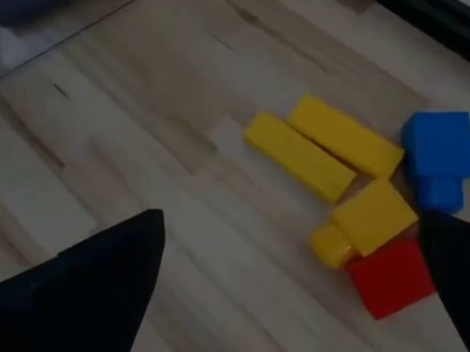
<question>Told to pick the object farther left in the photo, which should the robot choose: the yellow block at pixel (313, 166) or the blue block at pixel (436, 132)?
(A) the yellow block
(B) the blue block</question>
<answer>(A)</answer>
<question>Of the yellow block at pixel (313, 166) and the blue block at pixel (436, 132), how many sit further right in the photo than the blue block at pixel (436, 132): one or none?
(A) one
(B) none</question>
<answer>(B)</answer>
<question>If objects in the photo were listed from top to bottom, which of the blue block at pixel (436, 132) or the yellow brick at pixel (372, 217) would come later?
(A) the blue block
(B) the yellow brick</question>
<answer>(B)</answer>
